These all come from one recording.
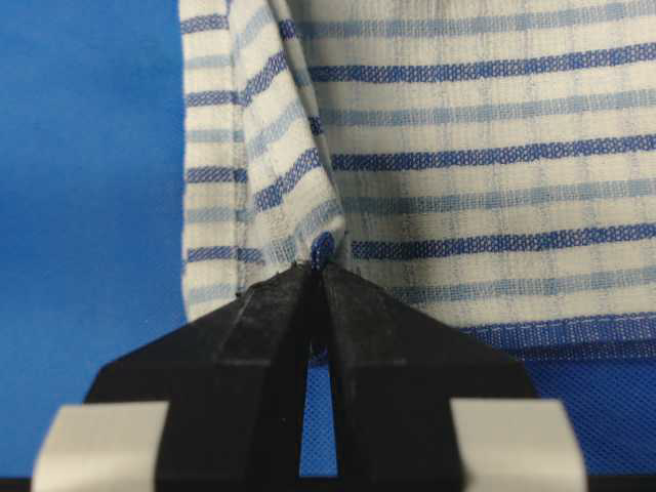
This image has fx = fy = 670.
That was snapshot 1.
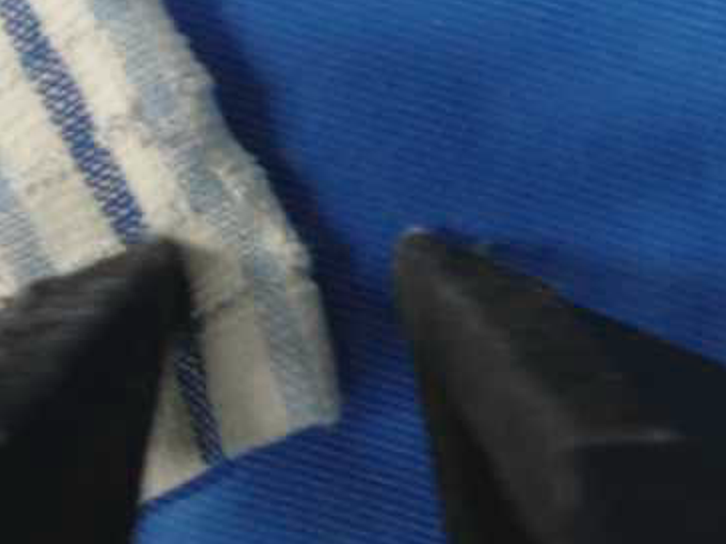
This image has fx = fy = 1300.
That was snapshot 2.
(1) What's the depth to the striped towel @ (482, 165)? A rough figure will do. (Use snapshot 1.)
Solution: Its depth is about 0.21 m.
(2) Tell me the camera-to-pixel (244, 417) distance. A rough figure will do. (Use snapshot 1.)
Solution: 0.08 m from the camera.
